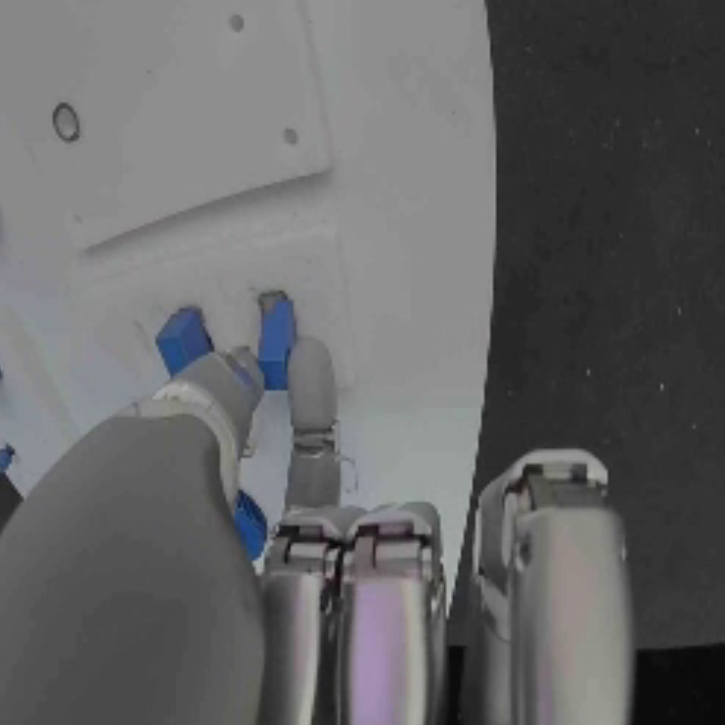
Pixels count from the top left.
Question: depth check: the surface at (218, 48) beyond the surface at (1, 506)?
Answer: No

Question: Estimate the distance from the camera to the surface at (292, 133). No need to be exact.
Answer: ~11 centimeters

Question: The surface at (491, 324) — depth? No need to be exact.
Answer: ~15 centimeters

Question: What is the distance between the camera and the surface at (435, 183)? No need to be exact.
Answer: ~13 centimeters

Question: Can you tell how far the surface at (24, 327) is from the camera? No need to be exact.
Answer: ~16 centimeters

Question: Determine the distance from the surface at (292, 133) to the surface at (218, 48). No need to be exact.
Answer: ~3 centimeters

